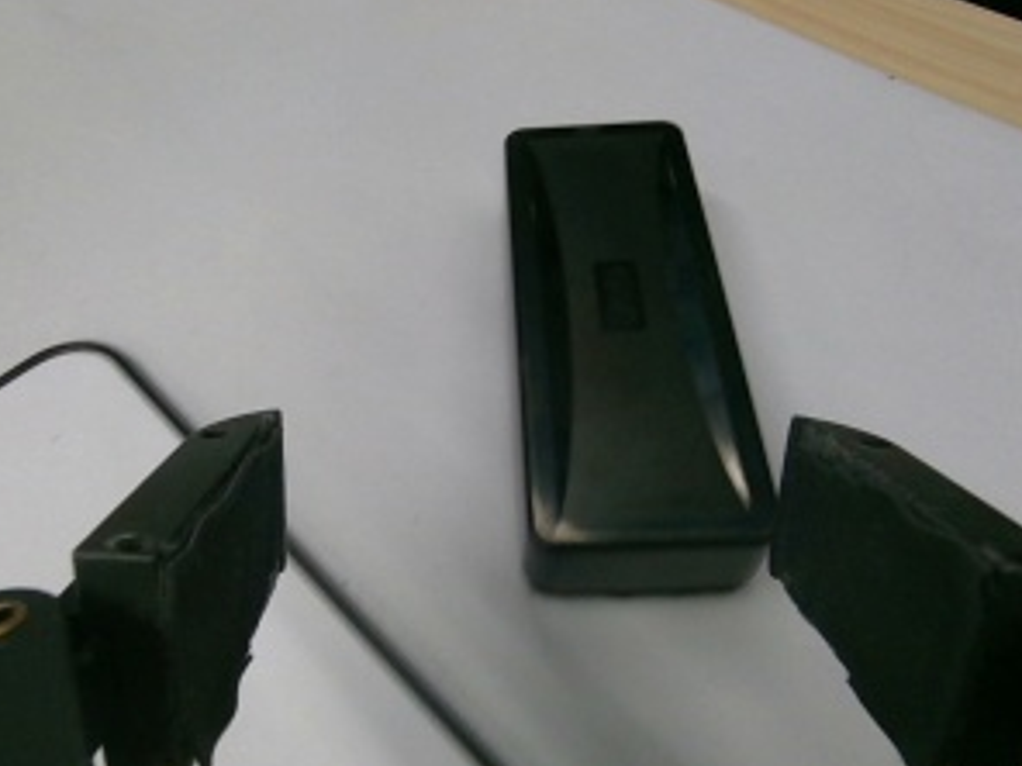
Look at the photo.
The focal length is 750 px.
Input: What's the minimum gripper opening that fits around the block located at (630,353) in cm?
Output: 4.5 cm
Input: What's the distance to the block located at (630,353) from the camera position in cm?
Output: 15.8 cm
